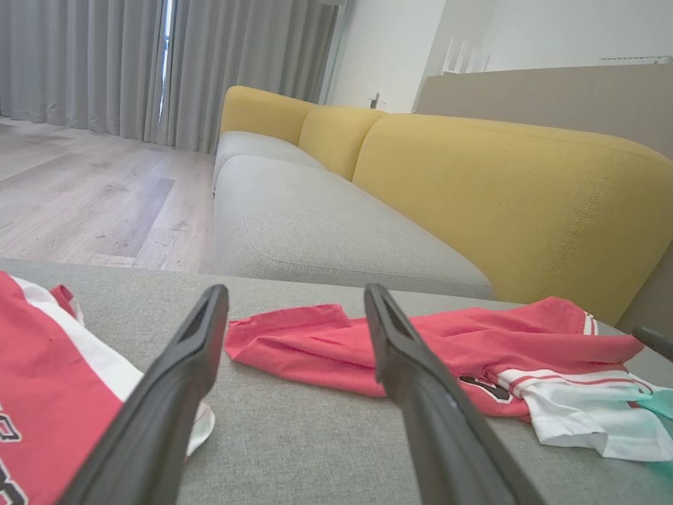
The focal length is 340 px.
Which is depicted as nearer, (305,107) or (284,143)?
(284,143)

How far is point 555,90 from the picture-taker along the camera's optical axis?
1150 millimetres

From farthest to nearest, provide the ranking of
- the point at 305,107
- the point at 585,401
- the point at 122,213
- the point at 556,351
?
the point at 305,107
the point at 122,213
the point at 556,351
the point at 585,401

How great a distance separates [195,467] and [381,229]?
2.191 feet

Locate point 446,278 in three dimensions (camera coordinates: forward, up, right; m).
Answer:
(0.704, -0.053, 0.214)

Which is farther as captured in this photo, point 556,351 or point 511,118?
point 511,118

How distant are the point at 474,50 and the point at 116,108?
2923mm

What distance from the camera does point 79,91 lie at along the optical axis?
2780mm

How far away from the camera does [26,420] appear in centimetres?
14.4

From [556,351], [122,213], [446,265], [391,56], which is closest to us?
[556,351]

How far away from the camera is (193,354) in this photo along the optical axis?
0.072 meters

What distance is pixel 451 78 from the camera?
163.2 cm

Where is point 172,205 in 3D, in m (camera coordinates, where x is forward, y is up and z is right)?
(1.636, 0.235, -0.818)

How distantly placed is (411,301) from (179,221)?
130.8cm

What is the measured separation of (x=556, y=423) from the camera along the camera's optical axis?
10.32 inches

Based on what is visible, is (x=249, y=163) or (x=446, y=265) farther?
(x=249, y=163)

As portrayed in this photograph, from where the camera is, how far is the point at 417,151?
1.225 meters

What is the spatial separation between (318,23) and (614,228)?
3.331 metres

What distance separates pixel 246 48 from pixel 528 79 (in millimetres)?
2683

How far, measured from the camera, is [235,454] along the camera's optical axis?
18.0cm

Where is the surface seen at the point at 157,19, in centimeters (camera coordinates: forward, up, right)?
(279.6, 200.4, -152.2)

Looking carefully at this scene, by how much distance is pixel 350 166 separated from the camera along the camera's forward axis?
172.6cm

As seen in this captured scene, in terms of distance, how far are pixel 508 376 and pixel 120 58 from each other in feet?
12.135
